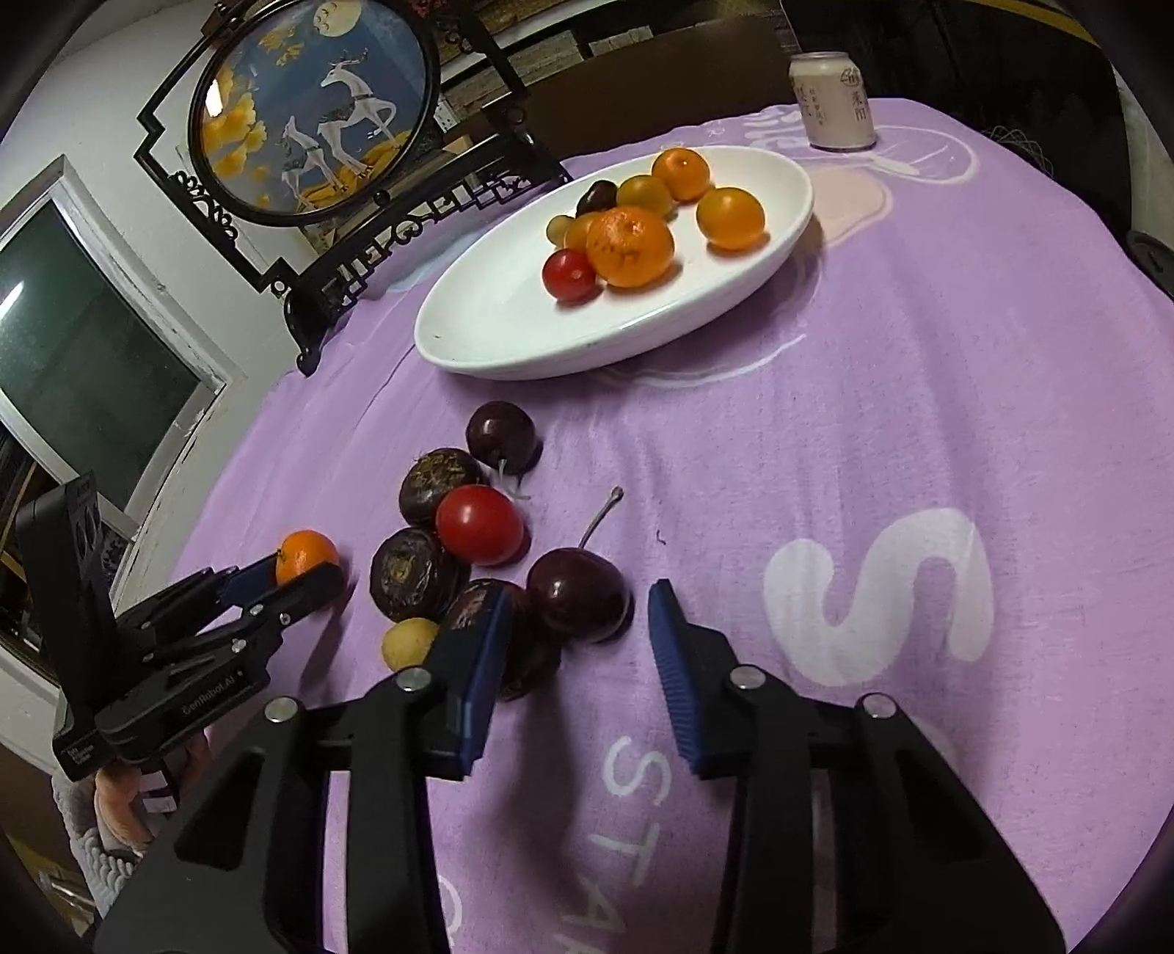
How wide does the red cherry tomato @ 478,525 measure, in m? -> 0.034m wide.
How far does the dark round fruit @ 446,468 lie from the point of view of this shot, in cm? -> It's 18.2cm away.
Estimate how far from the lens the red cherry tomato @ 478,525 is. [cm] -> Depth: 15.6cm.
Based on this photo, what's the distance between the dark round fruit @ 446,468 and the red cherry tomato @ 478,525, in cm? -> Around 3.9cm, point to point.
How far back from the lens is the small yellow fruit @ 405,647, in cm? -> It's about 13.9cm away.
